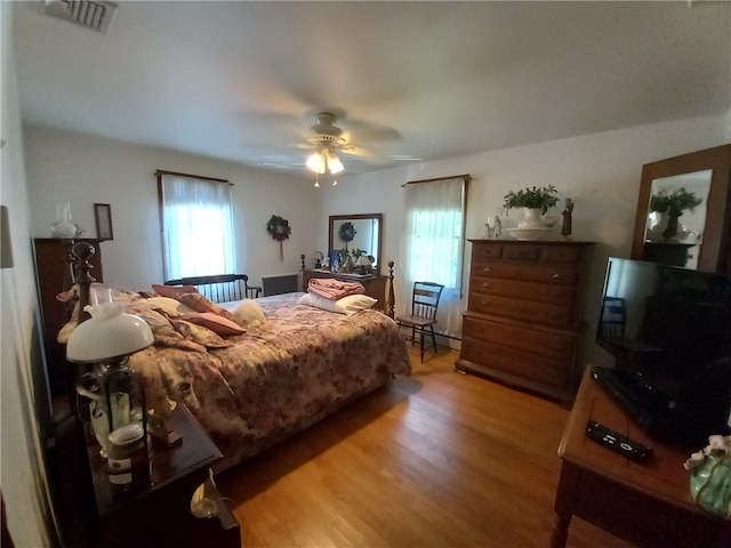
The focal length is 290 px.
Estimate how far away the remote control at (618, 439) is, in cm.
113.2
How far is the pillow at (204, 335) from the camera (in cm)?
179.1
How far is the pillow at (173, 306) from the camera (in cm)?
199.2
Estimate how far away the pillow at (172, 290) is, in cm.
222.6
